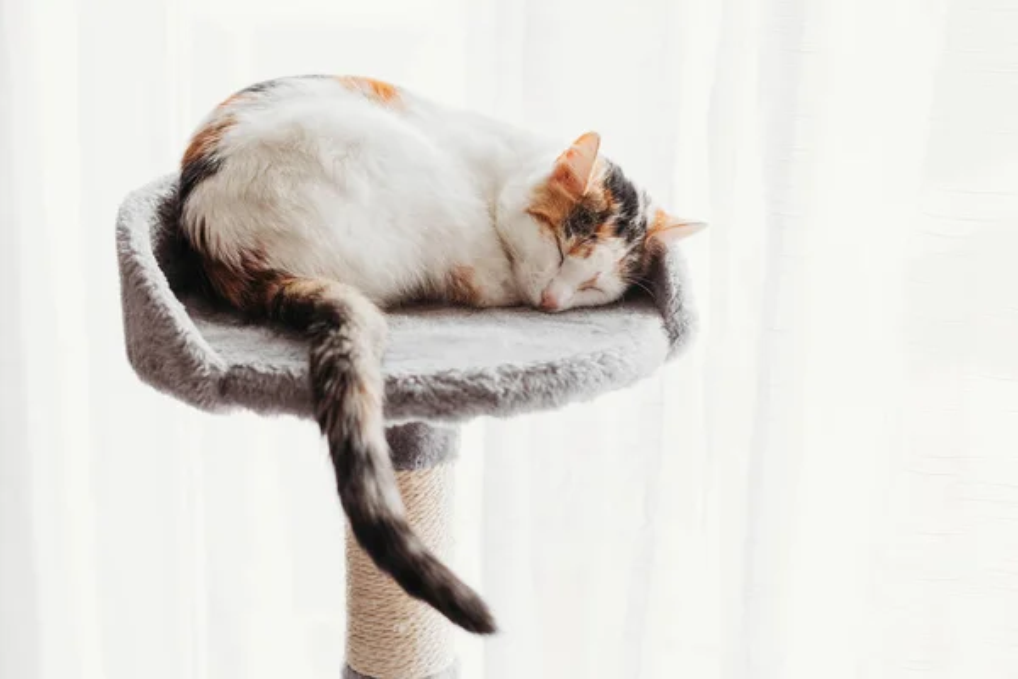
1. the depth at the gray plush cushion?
3.9 ft.
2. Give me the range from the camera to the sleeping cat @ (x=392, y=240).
4.3 ft.
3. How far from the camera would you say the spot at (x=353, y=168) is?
4.3 ft.
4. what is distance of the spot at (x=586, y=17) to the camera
5.1 ft.
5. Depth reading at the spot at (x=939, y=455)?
4.9 ft.
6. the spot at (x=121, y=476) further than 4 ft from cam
Yes.
